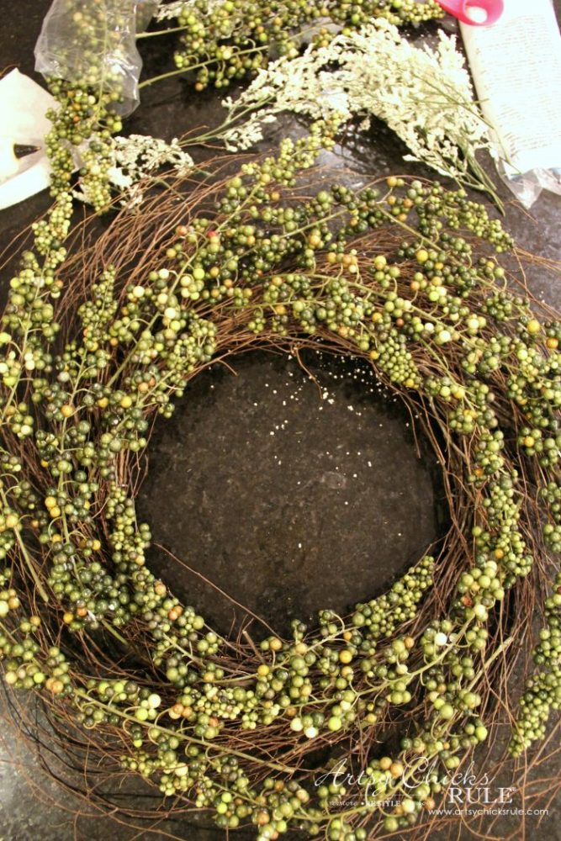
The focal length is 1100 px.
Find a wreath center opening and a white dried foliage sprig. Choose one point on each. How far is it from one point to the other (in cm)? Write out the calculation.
Wreath center opening: at (289, 489), depth ≈ 97.7 cm
White dried foliage sprig: at (378, 92), depth ≈ 98.3 cm
Difference in the image plane ≈ 36.4 cm
Depth difference = 98.3 - 97.7 = 0.6 cm
Straight-line distance = √(difference in the image plane² + depth difference²) = √(36.4² + 0.6²) = 36.4 cm
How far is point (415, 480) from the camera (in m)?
0.982
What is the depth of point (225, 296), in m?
0.963
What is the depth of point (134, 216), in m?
0.985
